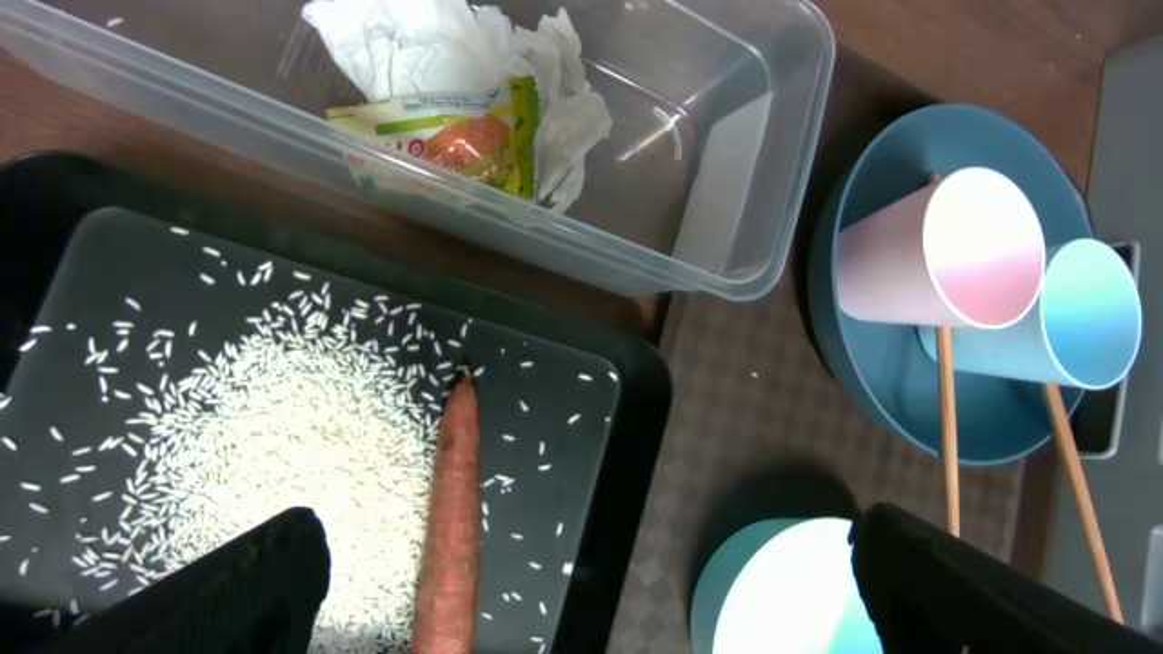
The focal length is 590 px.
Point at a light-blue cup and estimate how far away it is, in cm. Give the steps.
Location: (1076, 355)
Opposite edges: (1040, 382), (1058, 247)
Size in the image = sqrt((1058 - 1040)^2 + (382 - 247)^2) = 136 px
Real size: about 6.9 cm
Distance from the camera = focal length * real size / size in the image = 590 * 6.9 / 136 = 29.9 cm
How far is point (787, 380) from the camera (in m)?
0.337
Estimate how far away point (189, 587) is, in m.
0.066
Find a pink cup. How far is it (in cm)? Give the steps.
Location: (898, 282)
Opposite edges: (940, 180), (940, 324)
Size in the image = 324 - 180 = 144 px
Real size: about 6.7 cm
Distance from the camera = focal length * real size / size in the image = 590 * 6.7 / 144 = 27.5 cm
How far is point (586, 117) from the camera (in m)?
0.248
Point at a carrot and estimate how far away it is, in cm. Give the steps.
Location: (446, 598)
Opposite edges: (430, 512), (479, 517)
Size in the image = sqrt((479 - 430)^2 + (517 - 512)^2) = 49 px
Real size: about 2.1 cm
Distance from the camera = focal length * real size / size in the image = 590 * 2.1 / 49 = 25.3 cm
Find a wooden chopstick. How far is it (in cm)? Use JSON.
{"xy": [1060, 418], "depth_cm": 32.8}
